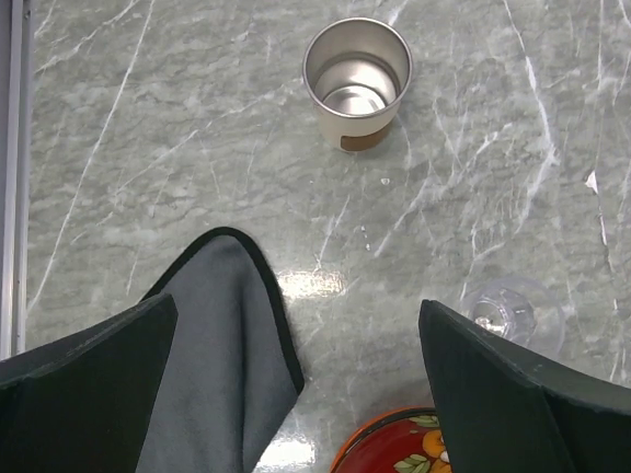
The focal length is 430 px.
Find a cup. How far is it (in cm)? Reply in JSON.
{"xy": [356, 67], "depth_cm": 35.4}
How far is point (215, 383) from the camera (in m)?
0.339
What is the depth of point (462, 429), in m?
0.107
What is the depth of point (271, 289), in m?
0.358
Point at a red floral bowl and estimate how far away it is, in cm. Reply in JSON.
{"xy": [391, 472], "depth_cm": 30.9}
